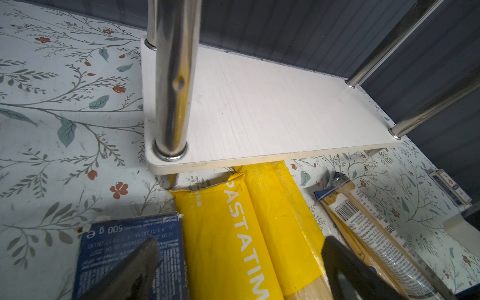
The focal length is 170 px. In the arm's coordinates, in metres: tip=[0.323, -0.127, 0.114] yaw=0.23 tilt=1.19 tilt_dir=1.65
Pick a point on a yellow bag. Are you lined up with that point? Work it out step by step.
Yellow bag: at (221, 234)
Spot straight below the gripper: (211, 264)
Gap right in the image ~ 0.007 m
Gap up in the image ~ 0.023 m
Image right, in the arm's axes = (cos(yaw), sin(yaw)) = (cos(0.23), sin(0.23)) = (0.974, 0.228)
Image up, in the arm's axes = (-sin(yaw), cos(yaw)) = (-0.228, 0.974)
Move = gap right * image right + gap up * image up = 0.007 * (0.974, 0.228) + 0.023 * (-0.228, 0.974) = (0.002, 0.024) m
Target = tip + move = (0.323, -0.127) + (0.002, 0.024) = (0.325, -0.103) m
Distance to move = sqrt(0.002**2 + 0.024**2) = 0.024 m
Lined up (within 0.02 m)? 0.024 >= 0.02, so no
